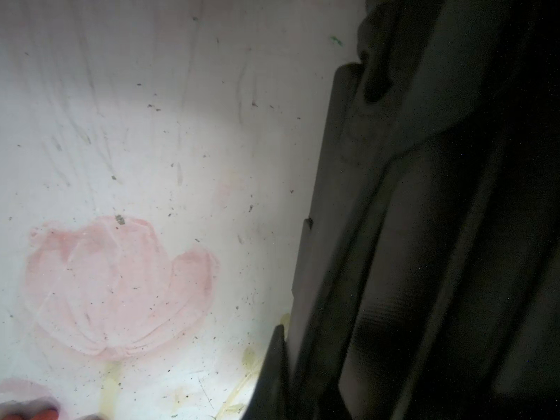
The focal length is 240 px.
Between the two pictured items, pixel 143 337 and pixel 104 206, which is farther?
pixel 143 337

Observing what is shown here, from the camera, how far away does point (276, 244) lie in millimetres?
179

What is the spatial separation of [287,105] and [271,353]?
0.412ft

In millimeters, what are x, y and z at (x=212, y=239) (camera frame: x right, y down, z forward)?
(-46, 19, 167)

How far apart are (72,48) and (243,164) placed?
0.095m

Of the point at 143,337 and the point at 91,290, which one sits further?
the point at 143,337

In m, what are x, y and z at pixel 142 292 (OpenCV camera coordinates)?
(-0.093, 0.053, 0.170)

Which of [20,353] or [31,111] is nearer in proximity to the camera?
[31,111]

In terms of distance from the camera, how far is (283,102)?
0.146 metres

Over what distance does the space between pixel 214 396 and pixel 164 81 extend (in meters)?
0.238

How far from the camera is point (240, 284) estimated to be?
0.185 m

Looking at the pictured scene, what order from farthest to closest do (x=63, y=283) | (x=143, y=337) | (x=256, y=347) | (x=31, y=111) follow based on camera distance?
(x=256, y=347) > (x=143, y=337) > (x=63, y=283) > (x=31, y=111)

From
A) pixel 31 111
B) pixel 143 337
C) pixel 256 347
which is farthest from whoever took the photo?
pixel 256 347

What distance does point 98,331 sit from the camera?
17.3cm

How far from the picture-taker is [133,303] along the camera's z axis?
0.172 metres

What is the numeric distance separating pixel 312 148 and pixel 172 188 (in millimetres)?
92

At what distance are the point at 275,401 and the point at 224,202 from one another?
11.6cm

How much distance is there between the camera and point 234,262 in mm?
177

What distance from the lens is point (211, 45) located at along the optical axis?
0.424 ft

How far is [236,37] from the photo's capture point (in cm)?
13.0

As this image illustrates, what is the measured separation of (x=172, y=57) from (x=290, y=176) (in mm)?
91

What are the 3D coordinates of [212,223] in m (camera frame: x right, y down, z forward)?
(-0.045, 0.008, 0.163)

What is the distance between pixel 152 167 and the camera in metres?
0.144
